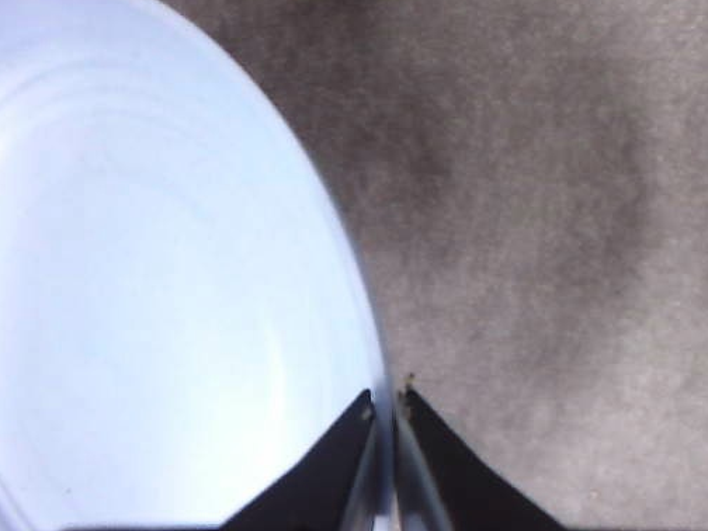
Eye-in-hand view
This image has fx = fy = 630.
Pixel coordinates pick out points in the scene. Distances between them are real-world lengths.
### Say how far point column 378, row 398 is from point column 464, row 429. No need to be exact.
about 11 cm

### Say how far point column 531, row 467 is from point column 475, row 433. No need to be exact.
about 2 cm

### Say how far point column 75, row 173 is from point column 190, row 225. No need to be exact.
about 4 cm

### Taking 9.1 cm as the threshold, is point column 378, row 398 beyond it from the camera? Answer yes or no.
yes

